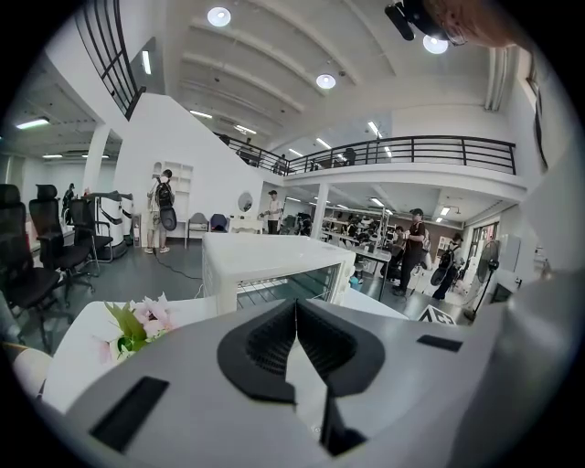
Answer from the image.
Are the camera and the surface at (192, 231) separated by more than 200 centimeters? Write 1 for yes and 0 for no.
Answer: 1
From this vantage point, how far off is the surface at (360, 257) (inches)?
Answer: Approximately 96.6 inches
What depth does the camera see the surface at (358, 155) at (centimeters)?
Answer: Approximately 424.0 centimeters
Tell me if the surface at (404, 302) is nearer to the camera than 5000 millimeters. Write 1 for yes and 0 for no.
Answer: 1
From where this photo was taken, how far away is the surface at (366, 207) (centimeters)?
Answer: Approximately 746.0 centimeters
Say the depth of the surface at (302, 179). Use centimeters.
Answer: Approximately 514.7 centimeters
